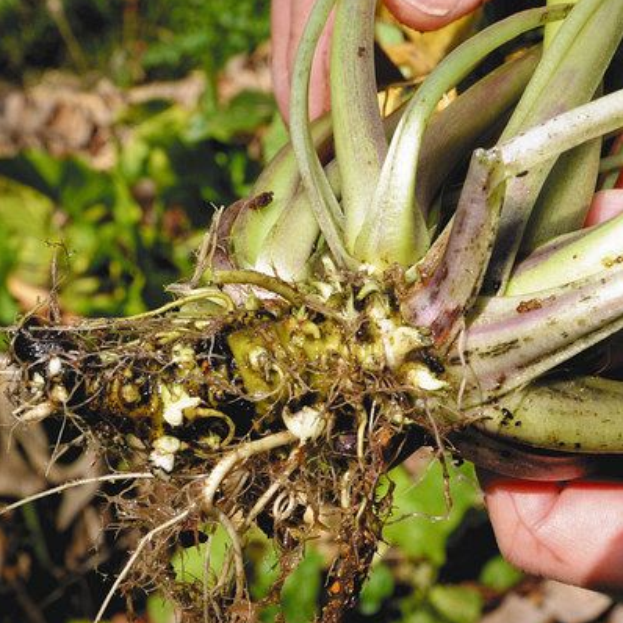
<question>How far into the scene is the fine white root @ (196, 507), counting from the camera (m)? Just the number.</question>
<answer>0.359</answer>
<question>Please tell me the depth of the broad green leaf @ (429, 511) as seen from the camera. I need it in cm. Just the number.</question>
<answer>52.6</answer>
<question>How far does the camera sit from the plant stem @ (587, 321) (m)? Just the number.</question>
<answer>0.341</answer>
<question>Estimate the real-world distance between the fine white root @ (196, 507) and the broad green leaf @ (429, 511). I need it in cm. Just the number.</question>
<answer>18.2</answer>
